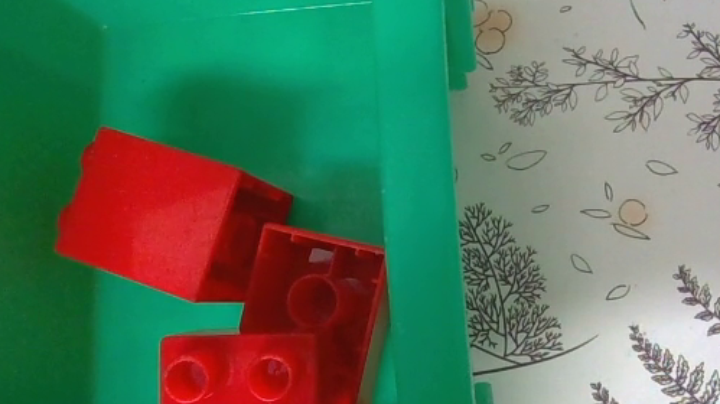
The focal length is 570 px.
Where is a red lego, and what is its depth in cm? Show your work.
Location: (168, 217)
Endpoints: (149, 284), (195, 155)
Size in pixels = sqrt((195 - 149)**2 + (284 - 155)**2) = 137 px
Actual size ~ 3.1 cm
Distance = focal length * actual size / size in pixels = 570 * 3.1 / 137 = 12.9 cm
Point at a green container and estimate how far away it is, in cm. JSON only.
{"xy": [283, 39], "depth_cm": 15.7}
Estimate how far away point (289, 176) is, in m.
0.154
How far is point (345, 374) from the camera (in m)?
0.122
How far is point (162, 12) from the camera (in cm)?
15.6
